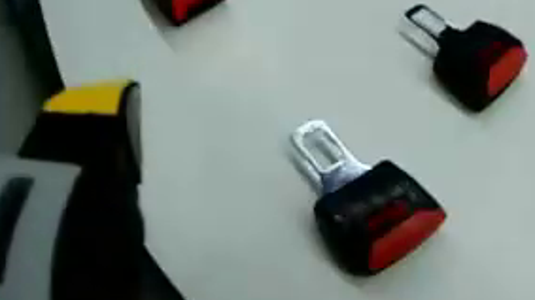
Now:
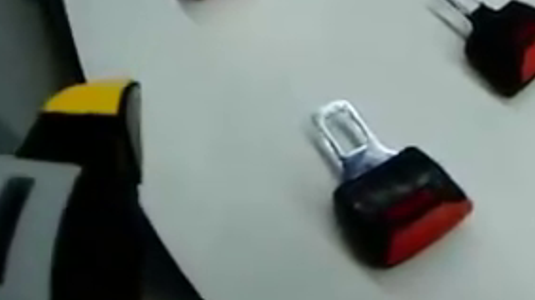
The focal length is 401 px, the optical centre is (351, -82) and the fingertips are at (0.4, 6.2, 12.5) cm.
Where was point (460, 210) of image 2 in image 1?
[435, 219]
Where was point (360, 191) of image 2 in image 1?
[338, 204]
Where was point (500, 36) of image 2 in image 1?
[466, 56]
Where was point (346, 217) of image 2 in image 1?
[327, 229]
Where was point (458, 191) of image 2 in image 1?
[432, 201]
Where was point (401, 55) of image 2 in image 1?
[372, 76]
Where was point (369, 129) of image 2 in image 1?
[344, 146]
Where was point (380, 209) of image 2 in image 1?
[359, 220]
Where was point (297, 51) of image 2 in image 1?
[274, 76]
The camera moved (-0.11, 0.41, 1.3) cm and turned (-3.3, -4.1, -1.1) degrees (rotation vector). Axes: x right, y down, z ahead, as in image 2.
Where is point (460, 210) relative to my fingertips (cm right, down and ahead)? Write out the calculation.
Same point in image 1: (435, 219)
Lens distortion: too large to triangulate
Estimated depth ≈ 13.4 cm
Right of the camera ≈ 4.7 cm
Down from the camera ≈ 12.6 cm
From the fingertips = (right, down, depth) − fingertips = (4.7, 12.6, 13.4) − (0.4, 6.2, 12.5) = (4.3, 6.4, 0.9) cm
Would the fingertips close on that exact spot? no
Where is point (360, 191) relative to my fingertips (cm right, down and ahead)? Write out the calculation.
Same point in image 1: (338, 204)
Lens distortion: too large to triangulate
Estimated depth ≈ 13.9 cm
Right of the camera ≈ 0.3 cm
Down from the camera ≈ 11.4 cm
From the fingertips = (right, down, depth) − fingertips = (0.3, 11.4, 13.9) − (0.4, 6.2, 12.5) = (-0.1, 5.2, 1.4) cm
Would the fingertips close on that exact spot? no
